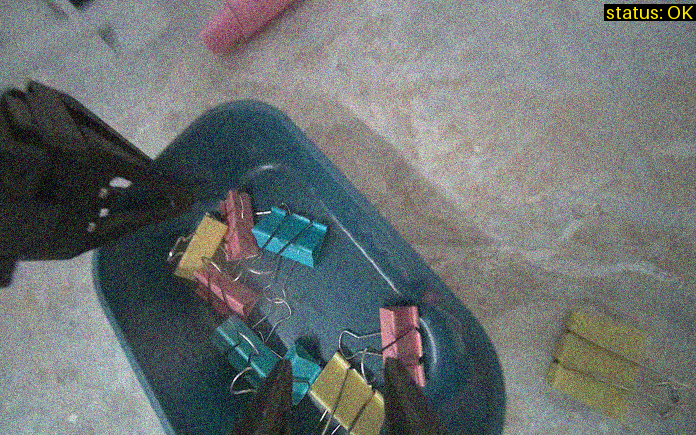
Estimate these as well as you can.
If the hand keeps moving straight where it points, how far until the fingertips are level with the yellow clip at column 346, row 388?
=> 4.5cm
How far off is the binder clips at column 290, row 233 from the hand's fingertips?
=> 11.3cm
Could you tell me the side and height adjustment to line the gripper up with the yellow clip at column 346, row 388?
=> right 0.5cm, down 8.1cm
